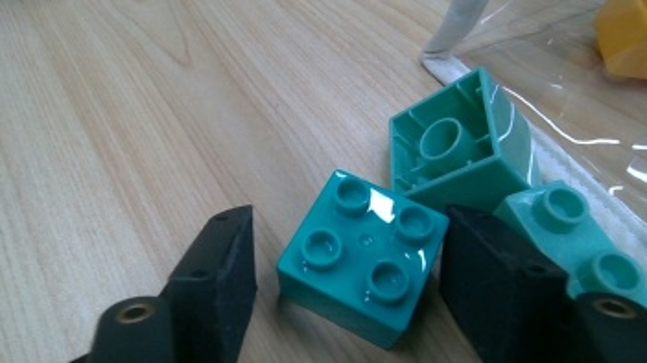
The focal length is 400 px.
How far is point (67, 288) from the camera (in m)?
0.11
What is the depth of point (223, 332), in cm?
6.9
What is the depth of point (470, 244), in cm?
7.8
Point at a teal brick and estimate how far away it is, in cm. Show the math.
Pixel: (356, 260)
Edges: (330, 319), (393, 194)
Size in the image = sqrt((393 - 330)**2 + (319 - 194)**2) = 140 px
Actual size ~ 3.4 cm
Depth = focal length * actual size / size in the image = 400 * 3.4 / 140 = 9.7 cm
